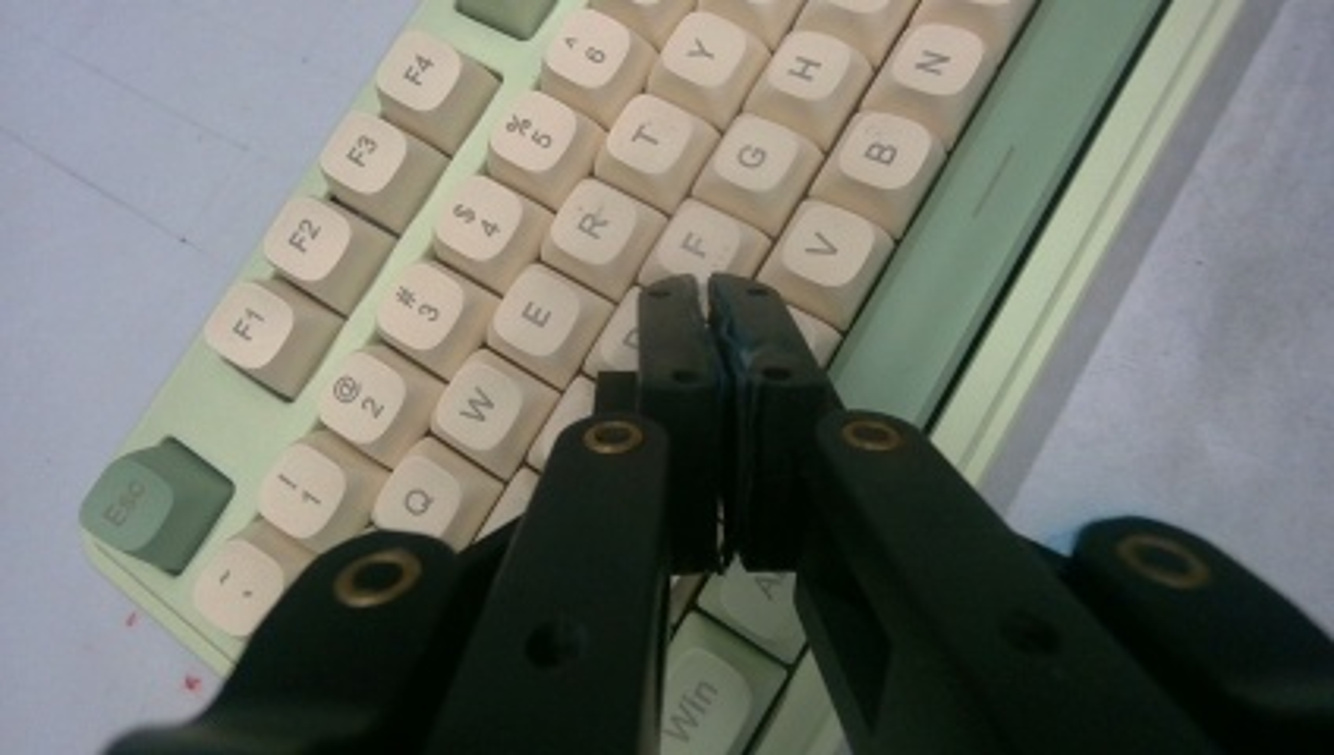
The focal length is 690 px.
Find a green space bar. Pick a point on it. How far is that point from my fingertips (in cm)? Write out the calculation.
Where the fingertips would meet: pixel (697, 348), depth ~ 10.8 cm
Green space bar: pixel (1005, 190), depth ~ 14.0 cm
Ahead = object depth - fingertip depth = 14.0 - 10.8 = 3.2 cm
Right of the fingertips ~ 6.5 cm
Down from the fingertips ~ -3.4 cm
Distance = sqrt(ahead**2 + right**2 + down**2) = sqrt(3.2**2 + 6.5**2 + (-3.4)**2) = 8.0 cm
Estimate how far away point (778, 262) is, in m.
0.142
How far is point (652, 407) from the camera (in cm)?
8.9
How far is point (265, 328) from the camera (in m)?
0.150
